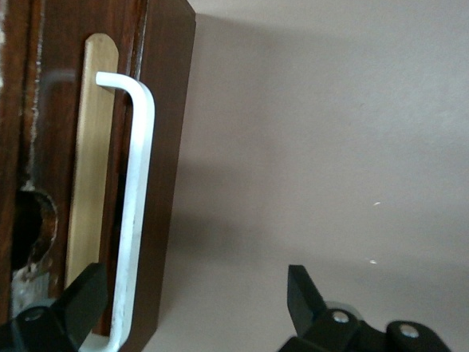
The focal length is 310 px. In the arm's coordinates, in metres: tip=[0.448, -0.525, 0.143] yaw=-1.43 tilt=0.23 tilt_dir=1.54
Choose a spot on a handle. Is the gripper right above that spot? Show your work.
Handle: pixel (133, 208)
Spot straight below the gripper: (241, 217)
Gap right in the picture ≈ -0.036 m
Gap up in the picture ≈ 0.037 m
Picture right, in the arm's axes = (cos(yaw), sin(yaw)) = (cos(-1.43), sin(-1.43)) = (0.140, -0.990)
Picture up, in the arm's axes = (-sin(yaw), cos(yaw)) = (0.990, 0.140)
Move = gap right * picture right + gap up * picture up = -0.036 * (0.140, -0.990) + 0.037 * (0.990, 0.140) = (0.032, 0.041) m
Goal = tip + move = (0.448, -0.525) + (0.032, 0.041) = (0.480, -0.484) m
Length of the move = sqrt(0.032^2 + 0.041^2) = 0.052 m
Lined up (within 0.02 m)? 0.052 >= 0.02, so no
